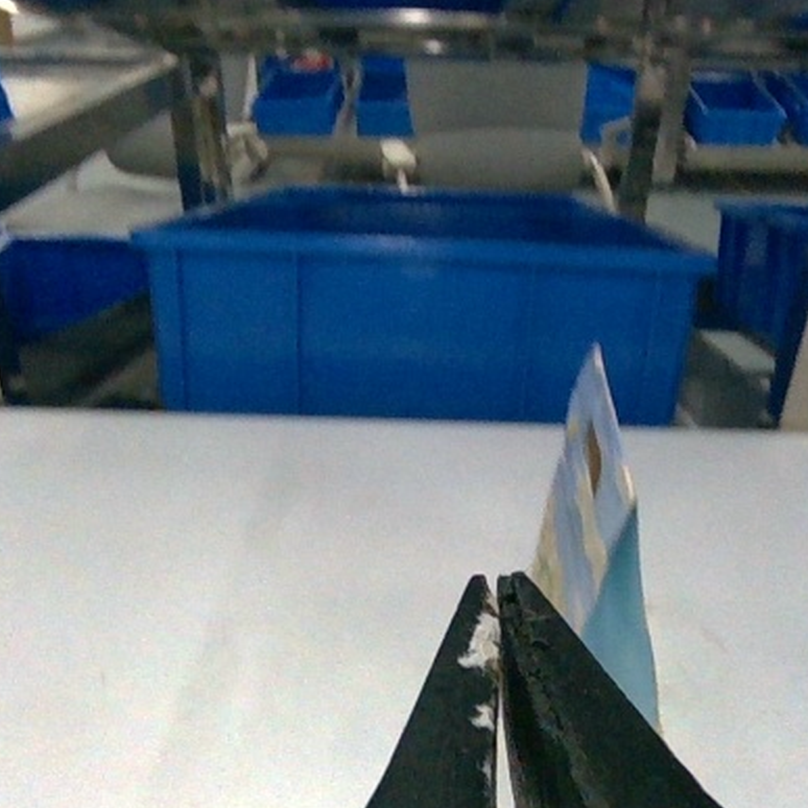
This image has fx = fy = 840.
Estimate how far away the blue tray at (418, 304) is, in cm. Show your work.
Actual span ≈ 43.7 cm
Edges: (153, 295), (691, 314)
Apparent span = √((691 - 153)² + (314 - 295)²) = 538 px
Depth = focal length × actual span / apparent span = 840 × 43.7 / 538 = 68.2 cm
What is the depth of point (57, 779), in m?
0.37
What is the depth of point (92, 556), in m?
0.50
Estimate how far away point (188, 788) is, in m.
0.37
